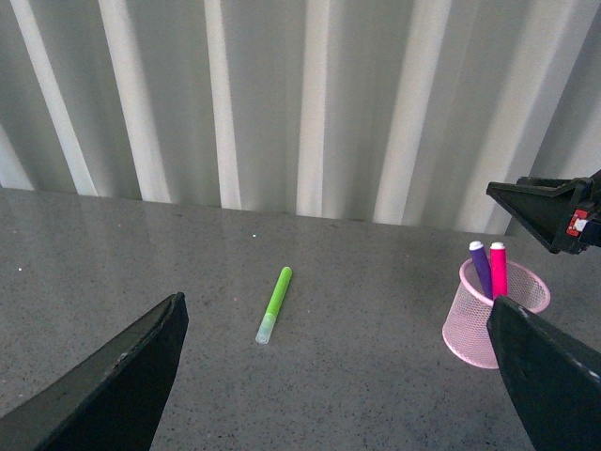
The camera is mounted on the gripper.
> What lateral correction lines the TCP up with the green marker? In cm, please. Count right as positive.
-4.9
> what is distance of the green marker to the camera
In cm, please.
44.8
